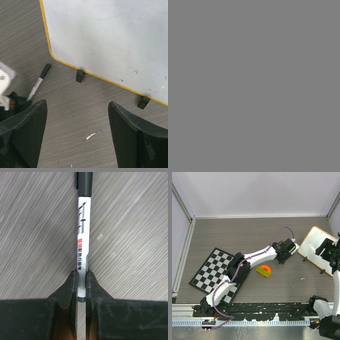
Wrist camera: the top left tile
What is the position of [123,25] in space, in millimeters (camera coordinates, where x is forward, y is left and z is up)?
(215, -55, 82)

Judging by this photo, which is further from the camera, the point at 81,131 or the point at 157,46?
the point at 81,131

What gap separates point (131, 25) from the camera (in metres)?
0.210

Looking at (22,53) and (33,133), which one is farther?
(22,53)

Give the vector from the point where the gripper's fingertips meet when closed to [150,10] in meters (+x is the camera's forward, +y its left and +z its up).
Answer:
(0.036, -0.087, 0.109)

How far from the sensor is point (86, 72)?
1.074 feet

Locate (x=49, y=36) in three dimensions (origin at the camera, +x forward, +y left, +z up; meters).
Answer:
(0.300, 0.069, 0.095)

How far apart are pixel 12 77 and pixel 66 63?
0.436 feet

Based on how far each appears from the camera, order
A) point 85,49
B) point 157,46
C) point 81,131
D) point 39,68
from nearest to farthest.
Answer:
point 157,46, point 85,49, point 81,131, point 39,68

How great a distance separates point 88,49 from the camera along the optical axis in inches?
10.92

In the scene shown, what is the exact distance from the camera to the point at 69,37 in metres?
0.278

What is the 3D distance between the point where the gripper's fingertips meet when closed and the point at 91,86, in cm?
20.1

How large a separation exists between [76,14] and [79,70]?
11.6cm

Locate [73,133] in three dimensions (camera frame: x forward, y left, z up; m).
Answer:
(0.358, 0.026, -0.117)

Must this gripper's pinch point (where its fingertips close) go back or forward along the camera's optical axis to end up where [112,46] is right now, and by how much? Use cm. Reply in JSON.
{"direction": "forward", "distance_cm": 9.9}

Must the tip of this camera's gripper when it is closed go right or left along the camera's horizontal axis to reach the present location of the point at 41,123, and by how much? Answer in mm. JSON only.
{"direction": "left", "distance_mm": 29}

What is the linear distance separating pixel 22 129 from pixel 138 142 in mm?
63

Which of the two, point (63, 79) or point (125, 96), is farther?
point (63, 79)

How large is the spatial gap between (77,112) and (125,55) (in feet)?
0.583

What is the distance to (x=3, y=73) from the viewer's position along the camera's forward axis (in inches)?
9.05

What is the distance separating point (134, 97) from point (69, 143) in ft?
0.606

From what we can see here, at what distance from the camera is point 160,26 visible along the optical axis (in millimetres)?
193

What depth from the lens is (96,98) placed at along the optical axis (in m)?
0.345

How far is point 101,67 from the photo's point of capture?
0.295 m

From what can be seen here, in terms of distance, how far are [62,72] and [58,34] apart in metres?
0.107

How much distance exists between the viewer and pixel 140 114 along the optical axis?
0.319m

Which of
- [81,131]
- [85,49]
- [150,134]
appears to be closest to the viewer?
[150,134]
